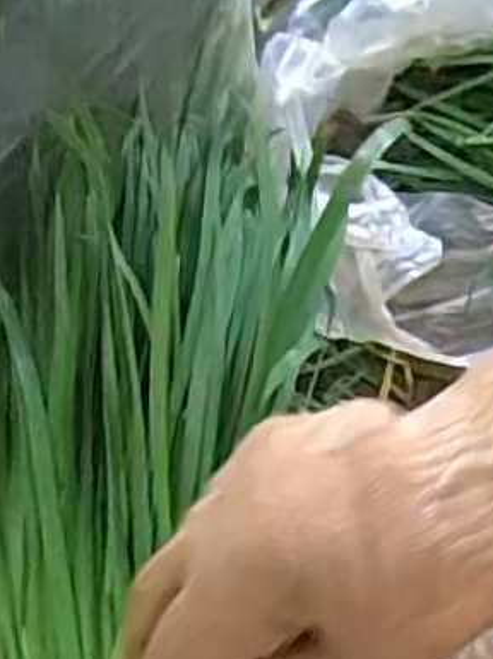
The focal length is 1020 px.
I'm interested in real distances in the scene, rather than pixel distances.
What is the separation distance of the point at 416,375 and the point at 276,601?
52.0 centimetres

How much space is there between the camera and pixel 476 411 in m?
0.28

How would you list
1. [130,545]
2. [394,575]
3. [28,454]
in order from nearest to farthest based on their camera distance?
[394,575] → [130,545] → [28,454]

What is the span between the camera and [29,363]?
46.8cm

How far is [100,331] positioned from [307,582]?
0.20 m

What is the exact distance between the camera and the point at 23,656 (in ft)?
1.35

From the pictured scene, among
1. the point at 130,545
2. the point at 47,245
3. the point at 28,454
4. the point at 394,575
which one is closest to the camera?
the point at 394,575

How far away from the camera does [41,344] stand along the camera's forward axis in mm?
466

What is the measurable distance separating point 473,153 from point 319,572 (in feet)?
1.94

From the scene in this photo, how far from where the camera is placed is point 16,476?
44.7cm

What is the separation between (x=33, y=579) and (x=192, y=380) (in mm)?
108

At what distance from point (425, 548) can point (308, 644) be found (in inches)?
1.77

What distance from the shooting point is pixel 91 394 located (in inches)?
16.85

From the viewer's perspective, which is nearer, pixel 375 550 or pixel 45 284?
pixel 375 550

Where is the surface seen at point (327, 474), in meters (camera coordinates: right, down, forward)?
(0.022, 0.040, 0.278)

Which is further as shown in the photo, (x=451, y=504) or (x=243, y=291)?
(x=243, y=291)

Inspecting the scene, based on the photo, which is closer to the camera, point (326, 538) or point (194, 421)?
point (326, 538)

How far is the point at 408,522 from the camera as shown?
0.26 meters

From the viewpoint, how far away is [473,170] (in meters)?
0.80

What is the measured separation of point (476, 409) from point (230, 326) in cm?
19.5

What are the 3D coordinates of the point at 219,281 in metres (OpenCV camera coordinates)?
(-0.012, -0.021, 0.471)

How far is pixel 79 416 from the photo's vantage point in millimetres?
429

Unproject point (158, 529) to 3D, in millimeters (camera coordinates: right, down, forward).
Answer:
(-34, 78, 390)
